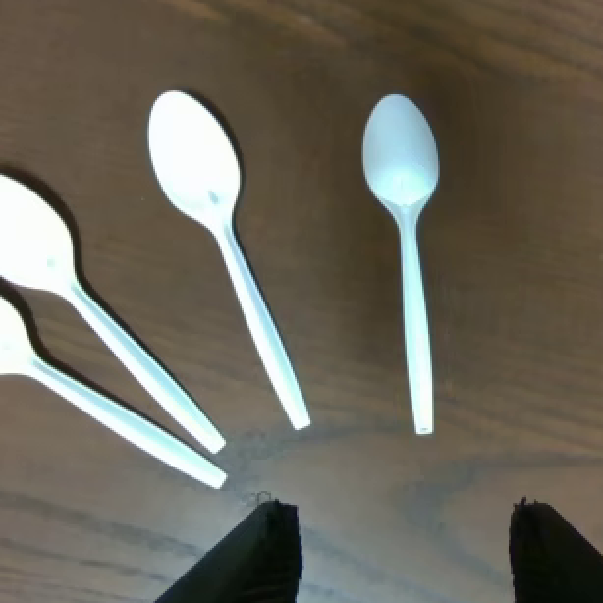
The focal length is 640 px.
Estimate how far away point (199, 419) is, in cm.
29.7
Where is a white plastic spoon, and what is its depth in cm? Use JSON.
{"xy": [14, 228], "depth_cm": 29.4}
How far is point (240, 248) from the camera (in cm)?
30.8
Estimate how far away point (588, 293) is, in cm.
32.1
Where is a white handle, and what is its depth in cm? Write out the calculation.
Position in the image: (146, 435)
Opposite edges: (32, 367), (222, 482)
Size in the image = √((222 - 32)² + (482 - 367)²) = 222 px
Actual size ≈ 10.2 cm
Depth = focal length · actual size / size in the image = 640 · 10.2 / 222 = 29.4 cm
